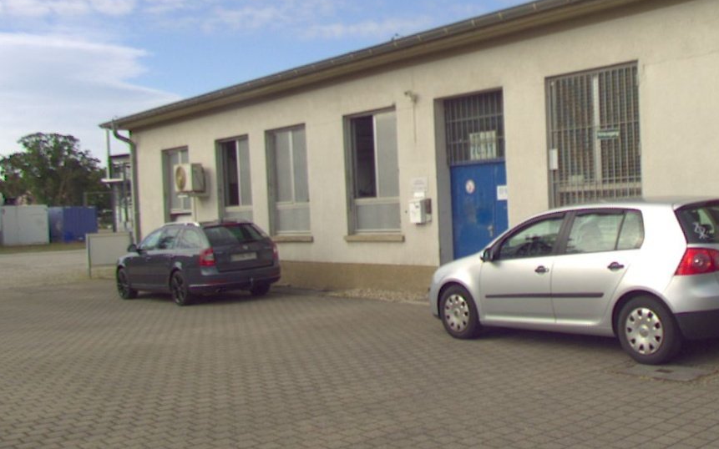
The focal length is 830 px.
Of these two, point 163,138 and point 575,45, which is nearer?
point 575,45

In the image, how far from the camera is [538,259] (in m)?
8.32

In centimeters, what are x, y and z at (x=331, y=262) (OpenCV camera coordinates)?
(-51, 71, 1639)

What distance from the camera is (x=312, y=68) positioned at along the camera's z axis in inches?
612

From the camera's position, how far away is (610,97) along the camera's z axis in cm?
1093

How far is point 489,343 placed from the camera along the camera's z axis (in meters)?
9.09

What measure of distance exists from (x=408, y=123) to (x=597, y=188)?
410 cm

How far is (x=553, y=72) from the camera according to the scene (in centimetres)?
1164

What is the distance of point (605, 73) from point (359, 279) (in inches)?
255

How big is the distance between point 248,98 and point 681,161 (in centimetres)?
1079

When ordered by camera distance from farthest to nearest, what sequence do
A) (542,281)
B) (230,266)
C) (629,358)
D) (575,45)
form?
(230,266) → (575,45) → (542,281) → (629,358)

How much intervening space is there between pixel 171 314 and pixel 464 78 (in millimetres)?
6208

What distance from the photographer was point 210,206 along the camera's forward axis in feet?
67.0

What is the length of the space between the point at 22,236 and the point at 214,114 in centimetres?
4819

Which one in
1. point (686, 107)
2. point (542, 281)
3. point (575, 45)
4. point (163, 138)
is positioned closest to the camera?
point (542, 281)

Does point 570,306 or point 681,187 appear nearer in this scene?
point 570,306

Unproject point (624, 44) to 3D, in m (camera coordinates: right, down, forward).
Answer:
(3.48, -2.30, 10.62)

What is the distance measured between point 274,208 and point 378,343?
9.36 metres

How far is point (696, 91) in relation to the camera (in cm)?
979

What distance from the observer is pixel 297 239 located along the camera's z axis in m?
17.2

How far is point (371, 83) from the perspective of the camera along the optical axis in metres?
15.1

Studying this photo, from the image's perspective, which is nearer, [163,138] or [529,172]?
[529,172]

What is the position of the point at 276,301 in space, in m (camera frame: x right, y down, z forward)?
(-1.41, 1.32, 14.90)
